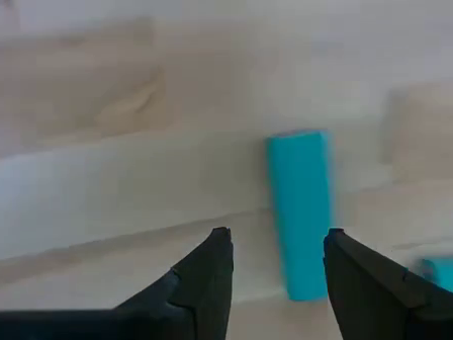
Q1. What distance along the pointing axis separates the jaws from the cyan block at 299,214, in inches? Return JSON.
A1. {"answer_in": 1.4}

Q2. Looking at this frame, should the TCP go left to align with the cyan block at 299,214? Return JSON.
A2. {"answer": false}

